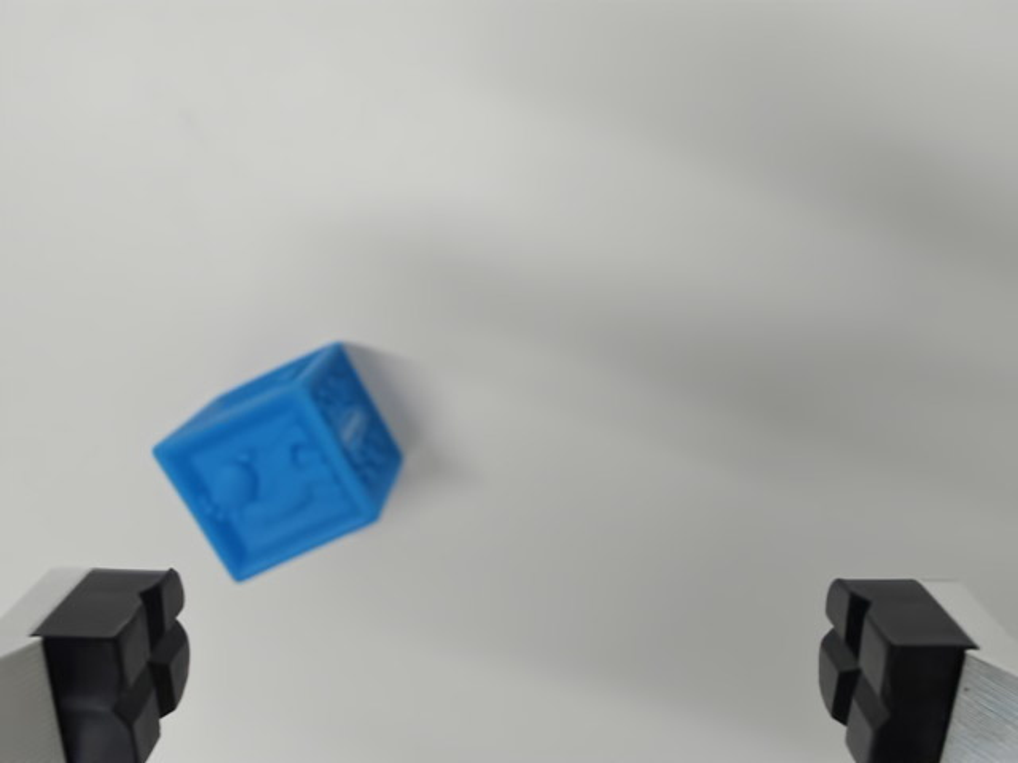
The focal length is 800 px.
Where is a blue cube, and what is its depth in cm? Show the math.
Pixel: (283, 468)
Endpoints: (195, 514), (379, 413)
Size in the image = √((379 − 195)² + (514 − 413)²) = 210 px
Physical size ≈ 7.3 cm
Distance from the camera = focal length × physical size ÷ size in the image = 800 × 7.3 ÷ 210 = 27.8 cm
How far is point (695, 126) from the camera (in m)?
0.28
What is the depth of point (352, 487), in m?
0.26
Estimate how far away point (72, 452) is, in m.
0.32
